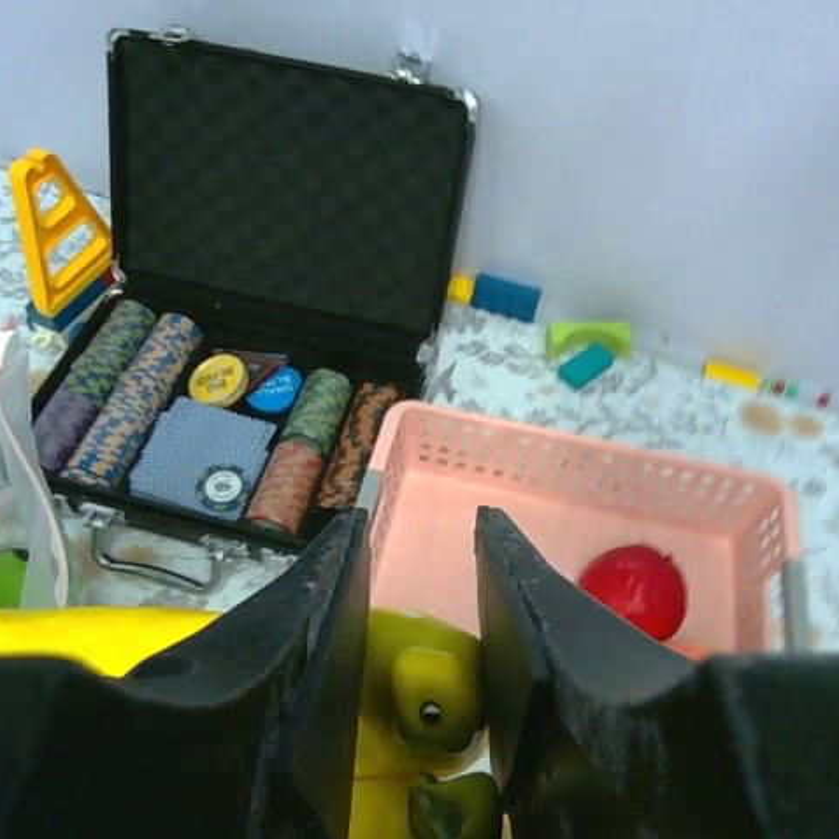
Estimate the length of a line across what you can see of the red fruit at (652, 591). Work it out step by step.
Physical span ≈ 6.6 cm
Edge pixels: (600, 554), (685, 614)
Span in the image = √((685 − 600)² + (614 − 554)²) = 104 px
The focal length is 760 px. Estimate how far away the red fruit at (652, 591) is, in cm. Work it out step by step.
Distance = focal length × physical span ÷ span in the image = 760 × 6.6 ÷ 104 = 48.2 cm
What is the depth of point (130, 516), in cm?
55.4
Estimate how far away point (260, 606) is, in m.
0.09
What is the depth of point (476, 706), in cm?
11.7
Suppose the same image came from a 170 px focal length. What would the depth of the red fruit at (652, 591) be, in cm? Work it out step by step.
Distance = focal length × physical span ÷ span in the image = 170 × 6.6 ÷ 104 = 10.8 cm
